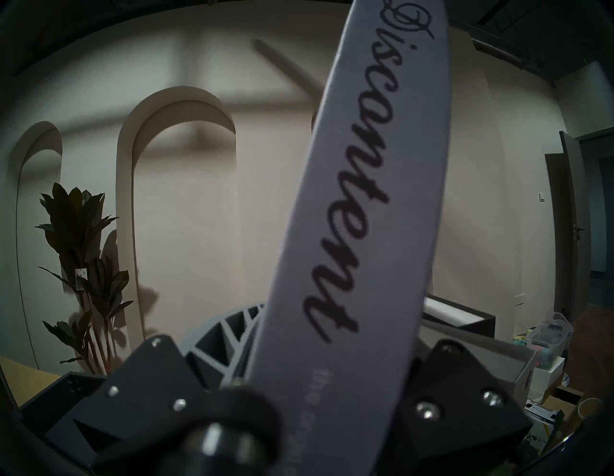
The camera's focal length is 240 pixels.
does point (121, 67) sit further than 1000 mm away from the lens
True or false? true
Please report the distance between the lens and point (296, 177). The depth is 148.0 cm.
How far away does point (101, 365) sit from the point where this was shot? Roughly 126.1 cm from the viewpoint.
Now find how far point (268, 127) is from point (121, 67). About 122.4 cm apart.
